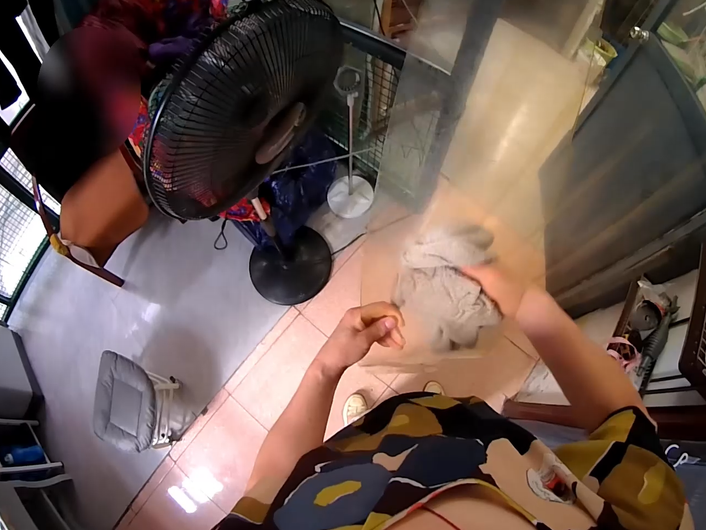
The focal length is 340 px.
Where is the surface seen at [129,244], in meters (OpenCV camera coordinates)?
(-1.210, -0.102, 1.518)

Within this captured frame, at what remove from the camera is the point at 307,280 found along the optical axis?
1.51m

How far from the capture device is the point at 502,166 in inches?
51.39

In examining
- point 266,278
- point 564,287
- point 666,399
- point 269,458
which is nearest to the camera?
point 269,458

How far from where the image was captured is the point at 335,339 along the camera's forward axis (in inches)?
18.04

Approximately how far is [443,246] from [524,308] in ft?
0.43

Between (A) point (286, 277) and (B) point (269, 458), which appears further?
(A) point (286, 277)

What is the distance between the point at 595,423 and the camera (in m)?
0.30

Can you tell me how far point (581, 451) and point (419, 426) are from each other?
19.9 centimetres

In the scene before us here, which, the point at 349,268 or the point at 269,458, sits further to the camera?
the point at 349,268

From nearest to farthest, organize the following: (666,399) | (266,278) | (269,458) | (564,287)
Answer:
(269,458) < (666,399) < (564,287) < (266,278)

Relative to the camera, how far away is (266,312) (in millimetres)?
1497

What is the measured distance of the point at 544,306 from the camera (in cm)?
35.8

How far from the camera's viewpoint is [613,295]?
99.4 centimetres

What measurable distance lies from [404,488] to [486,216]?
4.682 feet

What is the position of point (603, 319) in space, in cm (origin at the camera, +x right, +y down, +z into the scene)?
(102.2, 23.4, 109.8)

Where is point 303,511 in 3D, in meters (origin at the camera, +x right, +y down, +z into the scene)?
(-0.048, 0.200, 0.221)

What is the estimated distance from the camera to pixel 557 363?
347mm

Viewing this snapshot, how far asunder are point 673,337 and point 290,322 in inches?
56.51

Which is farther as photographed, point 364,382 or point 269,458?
point 364,382

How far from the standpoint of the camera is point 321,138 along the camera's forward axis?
1422 mm

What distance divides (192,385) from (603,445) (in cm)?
158.9

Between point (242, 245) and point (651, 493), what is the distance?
1641mm
